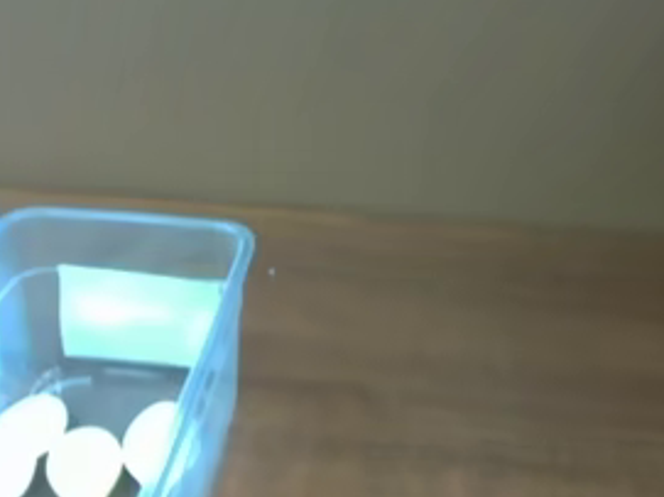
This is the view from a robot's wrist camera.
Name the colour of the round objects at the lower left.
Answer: Bright white
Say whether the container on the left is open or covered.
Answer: The container is open at the top.
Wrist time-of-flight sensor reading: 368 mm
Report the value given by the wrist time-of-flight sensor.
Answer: The wrist time-of-flight sensor reads 368 mm.
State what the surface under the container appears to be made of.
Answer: Wood or wood-look material
What distance separates the pale wall at (366, 11) from the camera in millimeters? Return JSON.
Answer: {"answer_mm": 571}
